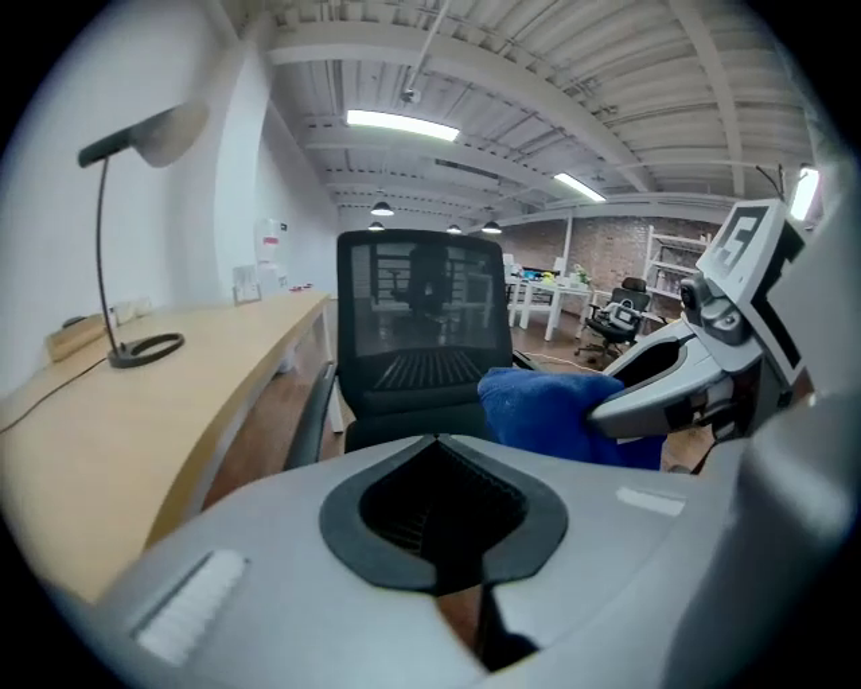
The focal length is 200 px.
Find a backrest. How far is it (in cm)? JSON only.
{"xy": [423, 312], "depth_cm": 54.4}
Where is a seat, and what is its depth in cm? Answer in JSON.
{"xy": [616, 322], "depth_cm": 182.9}
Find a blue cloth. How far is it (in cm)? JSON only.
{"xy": [533, 409], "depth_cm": 14.4}
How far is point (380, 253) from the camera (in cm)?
51.6
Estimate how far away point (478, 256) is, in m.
0.58
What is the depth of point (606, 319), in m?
2.01
